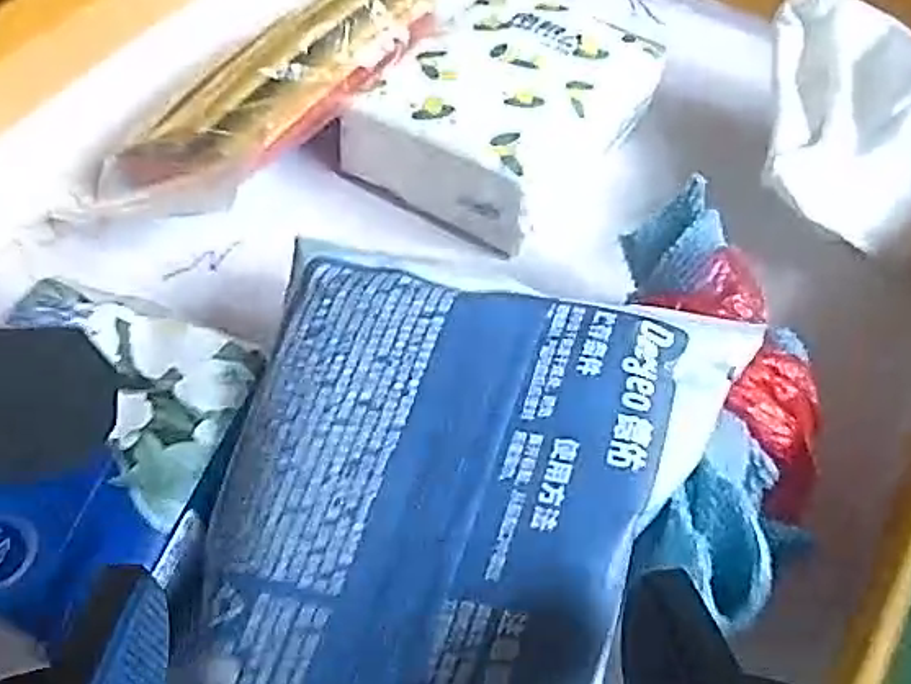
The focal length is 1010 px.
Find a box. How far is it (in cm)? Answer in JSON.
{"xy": [488, 125], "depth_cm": 22.3}
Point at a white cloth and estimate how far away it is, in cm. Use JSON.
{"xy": [879, 133], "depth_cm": 21.2}
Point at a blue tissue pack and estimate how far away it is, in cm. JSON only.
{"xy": [15, 553], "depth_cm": 15.1}
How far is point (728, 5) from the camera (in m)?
0.29
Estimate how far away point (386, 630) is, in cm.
13.4
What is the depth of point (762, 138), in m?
0.25
